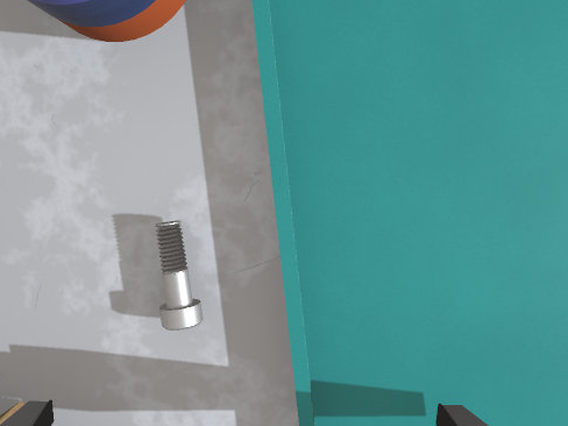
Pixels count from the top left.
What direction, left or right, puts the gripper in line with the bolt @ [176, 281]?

Left.

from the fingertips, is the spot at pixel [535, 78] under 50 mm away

No.

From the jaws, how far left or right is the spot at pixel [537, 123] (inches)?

3.0 in right.

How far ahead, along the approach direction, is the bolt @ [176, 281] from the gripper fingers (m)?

0.012 m.

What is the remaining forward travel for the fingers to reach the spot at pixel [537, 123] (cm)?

1.0 cm.

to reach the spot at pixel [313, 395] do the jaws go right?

Yes.

